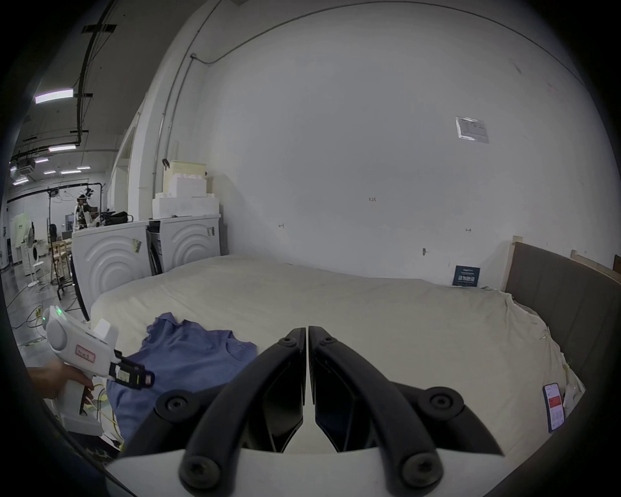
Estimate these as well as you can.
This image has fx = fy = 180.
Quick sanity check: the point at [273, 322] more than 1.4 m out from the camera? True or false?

false

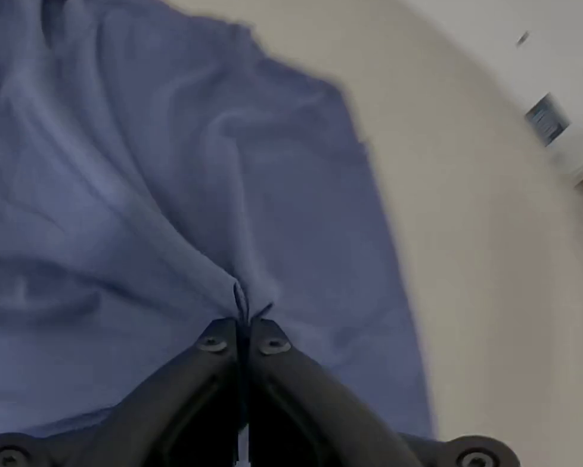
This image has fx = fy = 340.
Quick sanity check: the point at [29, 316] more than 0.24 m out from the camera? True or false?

false

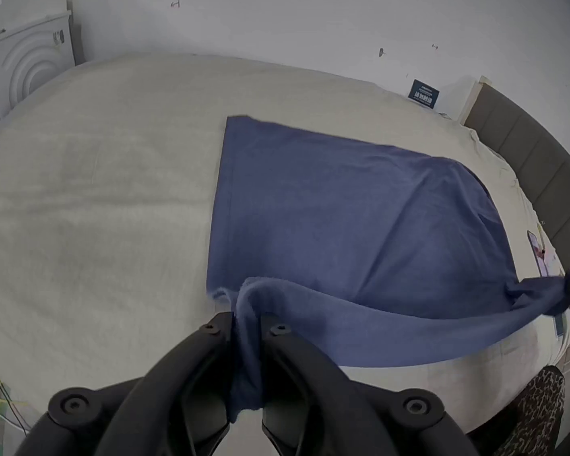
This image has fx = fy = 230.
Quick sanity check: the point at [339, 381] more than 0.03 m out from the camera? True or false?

true

